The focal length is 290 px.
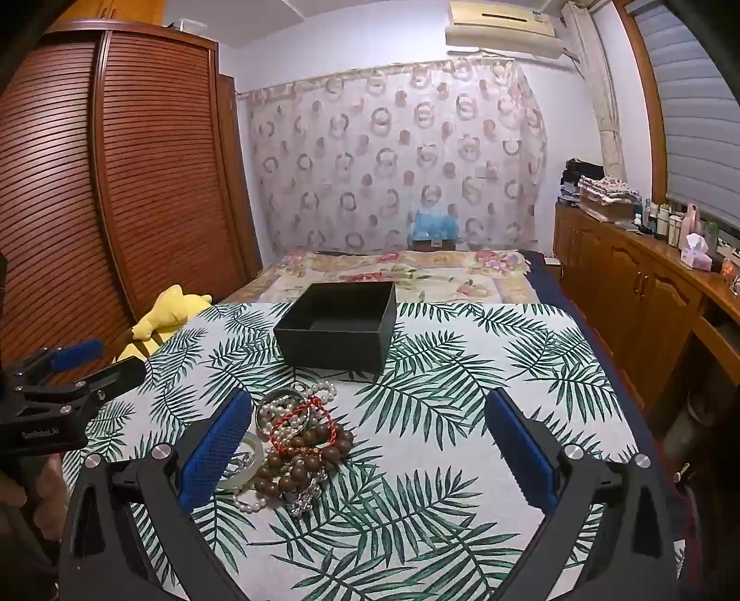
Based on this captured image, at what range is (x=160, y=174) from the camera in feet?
2.680

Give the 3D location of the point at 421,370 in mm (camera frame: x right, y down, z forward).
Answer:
(60, 67, 318)

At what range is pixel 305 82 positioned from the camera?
1.657 meters

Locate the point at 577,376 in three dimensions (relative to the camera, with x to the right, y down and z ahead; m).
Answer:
(0.241, 0.074, 0.258)

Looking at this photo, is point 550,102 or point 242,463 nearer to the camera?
point 242,463

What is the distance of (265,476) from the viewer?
0.669ft

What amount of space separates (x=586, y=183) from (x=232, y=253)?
2.110 meters

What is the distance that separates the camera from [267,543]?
0.508 feet

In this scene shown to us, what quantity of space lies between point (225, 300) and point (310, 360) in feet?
3.160

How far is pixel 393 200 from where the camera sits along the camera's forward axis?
2.045 m

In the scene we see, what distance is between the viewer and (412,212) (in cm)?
206.8

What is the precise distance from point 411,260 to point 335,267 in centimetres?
40.4

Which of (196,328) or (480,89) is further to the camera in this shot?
(480,89)

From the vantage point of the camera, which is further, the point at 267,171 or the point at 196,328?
the point at 267,171

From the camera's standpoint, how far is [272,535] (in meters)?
0.163

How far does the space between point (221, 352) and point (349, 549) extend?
33.9 cm

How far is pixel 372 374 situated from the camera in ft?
1.059
